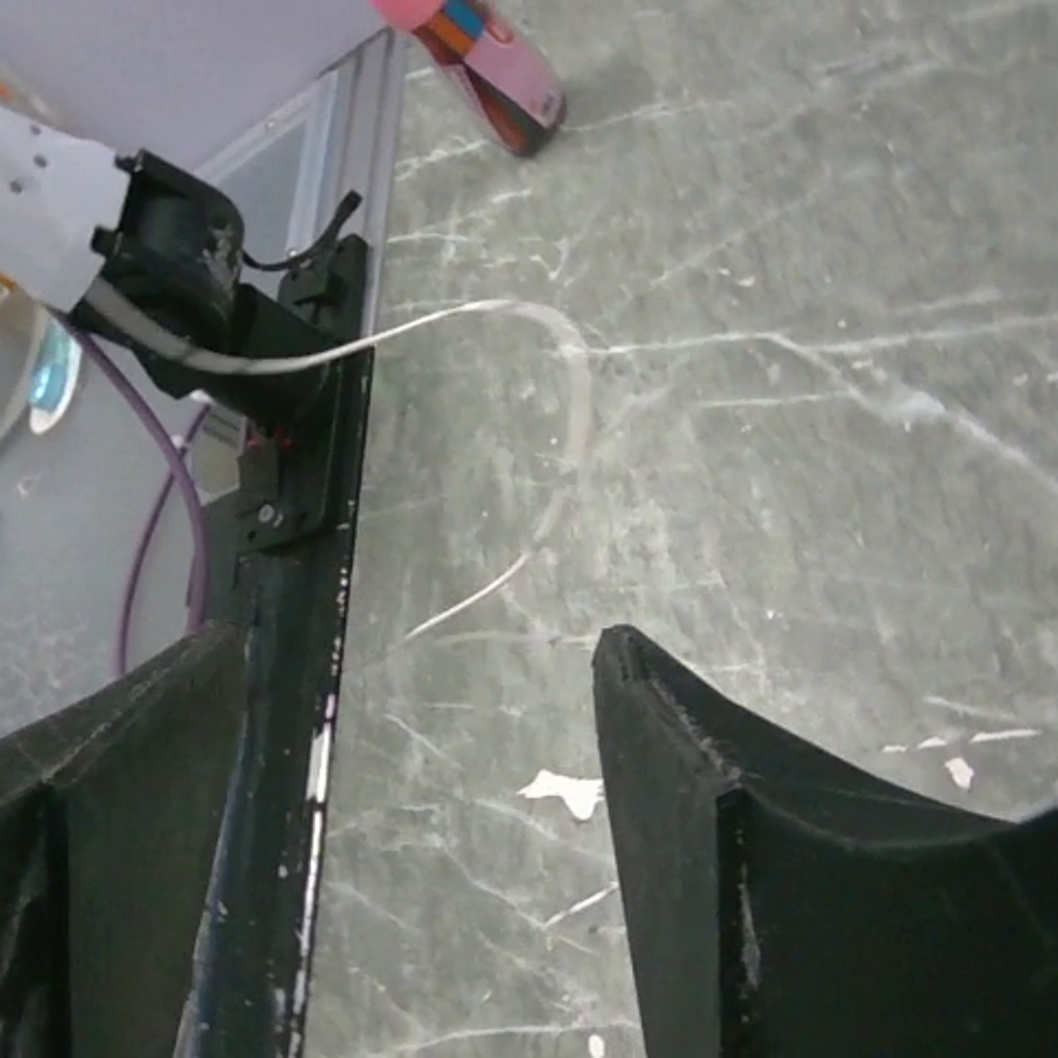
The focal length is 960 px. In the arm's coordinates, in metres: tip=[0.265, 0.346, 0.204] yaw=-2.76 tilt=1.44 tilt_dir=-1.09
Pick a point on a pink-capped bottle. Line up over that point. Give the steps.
Pink-capped bottle: pixel (494, 67)
Going straight down, the gripper lands at: (846, 854)
Gap right in the picture ≈ -0.074 m
Gap up in the picture ≈ 0.377 m
Picture right, in the arm's axes = (cos(yaw), sin(yaw)) = (cos(-2.76), sin(-2.76)) = (-0.928, -0.372)
Picture up, in the arm's axes = (-sin(yaw), cos(yaw)) = (0.372, -0.928)
Move = gap right * picture right + gap up * picture up = -0.074 * (-0.928, -0.372) + 0.377 * (0.372, -0.928) = (0.209, -0.322) m
Target = tip + move = (0.265, 0.346) + (0.209, -0.322) = (0.474, 0.024) m
Length of the move = sqrt(0.209^2 + (-0.322)^2) = 0.384 m
Lined up before the move (within 0.02 m)? 0.384 >= 0.02, so no
